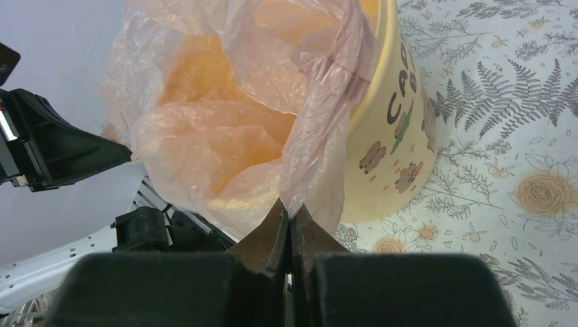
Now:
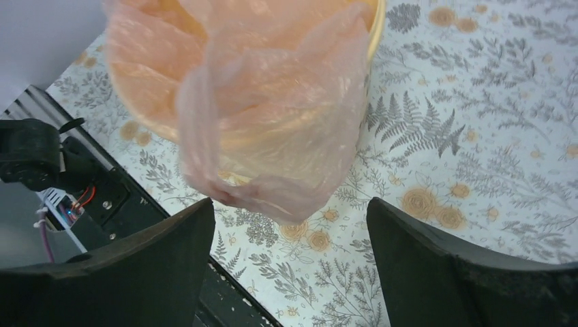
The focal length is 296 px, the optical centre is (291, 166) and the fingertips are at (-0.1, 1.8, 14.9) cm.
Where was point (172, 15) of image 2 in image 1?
[214, 92]
